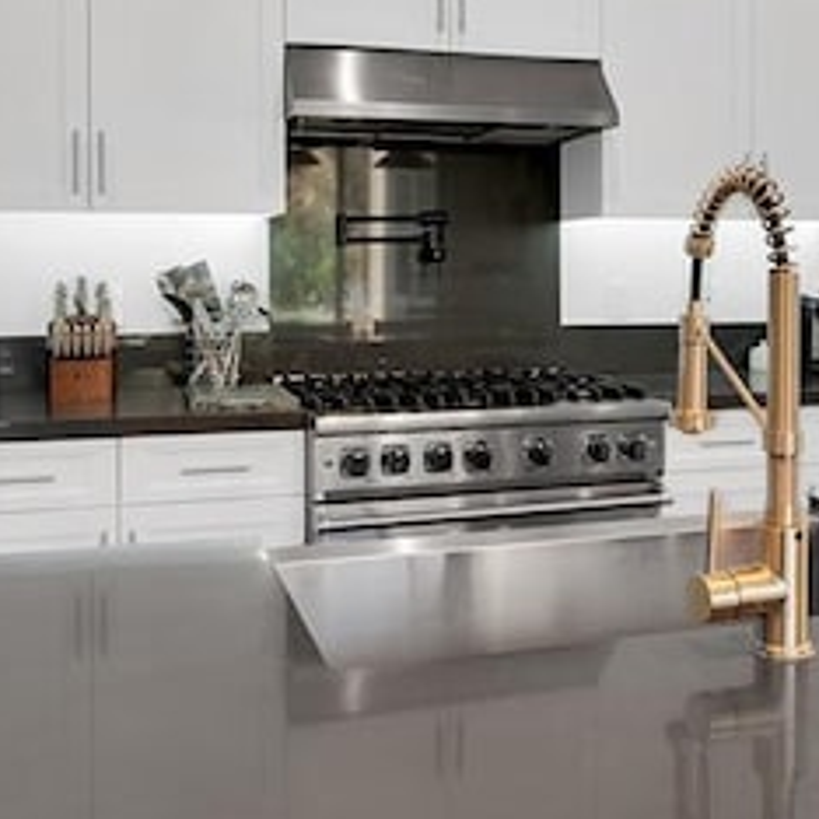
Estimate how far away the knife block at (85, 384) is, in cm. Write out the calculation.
Edges: (47, 383), (115, 383)
Real size ≈ 18.2 cm
Size in the image = 115 − 47 = 68 px
Focal length ≈ 1220 px
Depth = focal length × real size ÷ size in the image = 1220 × 18.2 ÷ 68 = 326.5 cm
